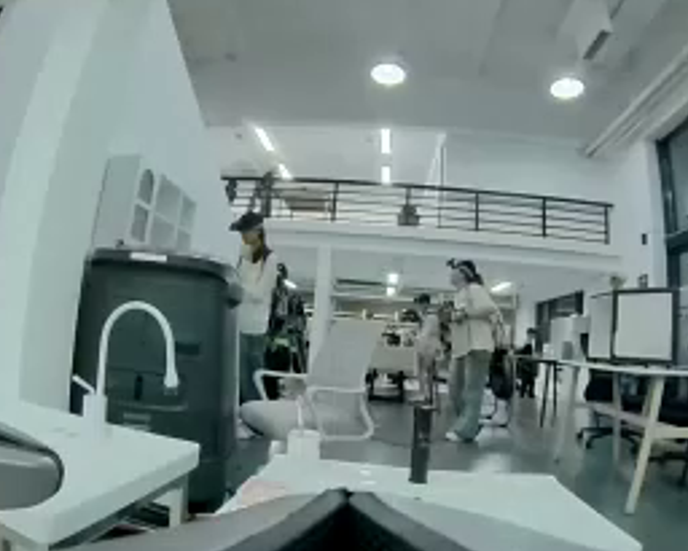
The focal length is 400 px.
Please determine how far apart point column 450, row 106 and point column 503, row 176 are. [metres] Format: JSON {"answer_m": 1.46}
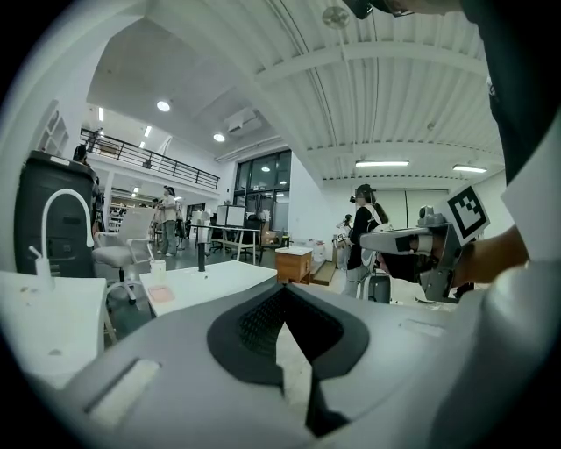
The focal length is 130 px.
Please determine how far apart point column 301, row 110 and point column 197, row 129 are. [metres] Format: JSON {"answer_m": 5.60}
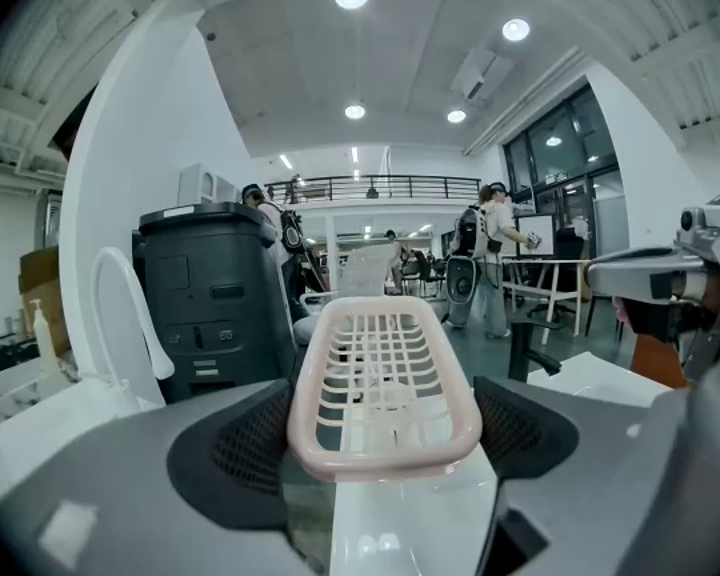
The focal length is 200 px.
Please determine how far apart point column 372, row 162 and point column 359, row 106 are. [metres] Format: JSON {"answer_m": 2.07}
